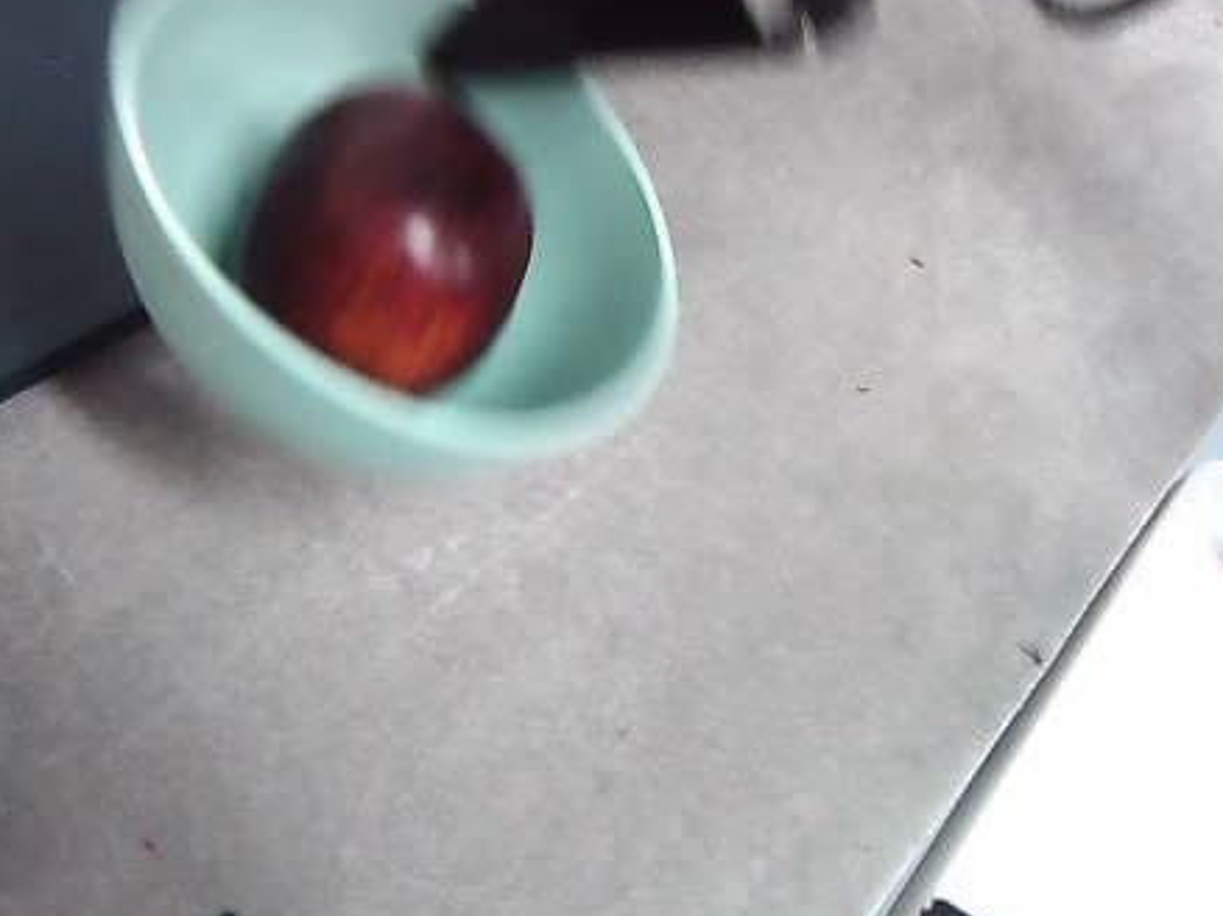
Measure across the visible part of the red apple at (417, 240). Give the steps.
Real size ≈ 6.0 cm
Edges: (273, 168), (518, 291)
Apparent size = √((518 − 273)² + (291 − 168)²) = 274 px
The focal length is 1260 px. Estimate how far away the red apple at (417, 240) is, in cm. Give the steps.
Depth = focal length × real size ÷ apparent size = 1260 × 6.0 ÷ 274 = 27.6 cm
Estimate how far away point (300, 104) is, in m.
0.305
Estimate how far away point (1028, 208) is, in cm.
52.0
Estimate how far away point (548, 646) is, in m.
0.351
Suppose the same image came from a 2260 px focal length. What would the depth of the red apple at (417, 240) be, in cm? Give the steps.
Depth = focal length × real size ÷ apparent size = 2260 × 6.0 ÷ 274 = 49.5 cm
